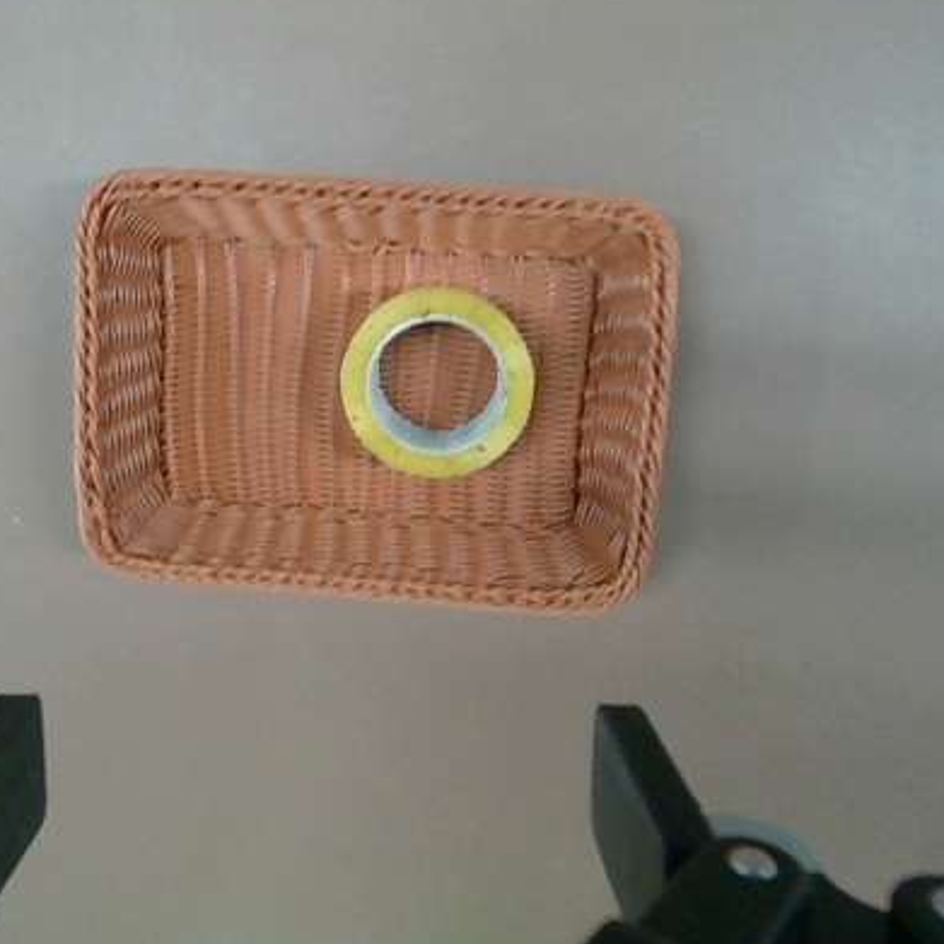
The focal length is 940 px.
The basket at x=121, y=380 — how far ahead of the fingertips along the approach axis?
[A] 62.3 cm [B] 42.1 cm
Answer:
B
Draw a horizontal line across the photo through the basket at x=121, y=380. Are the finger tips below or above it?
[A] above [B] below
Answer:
B
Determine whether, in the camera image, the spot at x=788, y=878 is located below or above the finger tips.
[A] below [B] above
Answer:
A
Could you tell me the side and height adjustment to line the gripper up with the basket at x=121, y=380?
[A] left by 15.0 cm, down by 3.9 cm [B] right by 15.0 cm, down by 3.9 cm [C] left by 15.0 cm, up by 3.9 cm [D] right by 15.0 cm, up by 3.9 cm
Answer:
C
